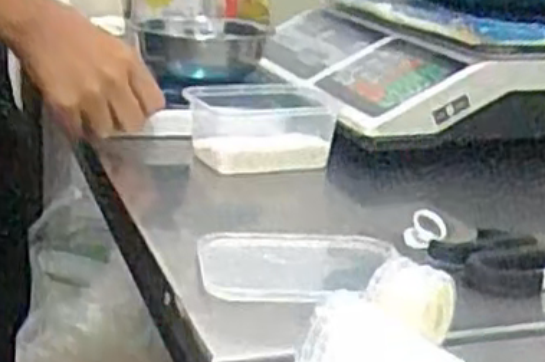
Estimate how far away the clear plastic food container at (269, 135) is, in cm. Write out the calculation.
Edges: (191, 132), (335, 125)
Physical span ≈ 10.7 cm
Span in pixels = √((335 - 191)² + (132 - 125)²) = 144 px
Focal length ≈ 970 px
Distance = focal length × physical span / span in pixels = 970 × 10.7 / 144 = 72.1 cm
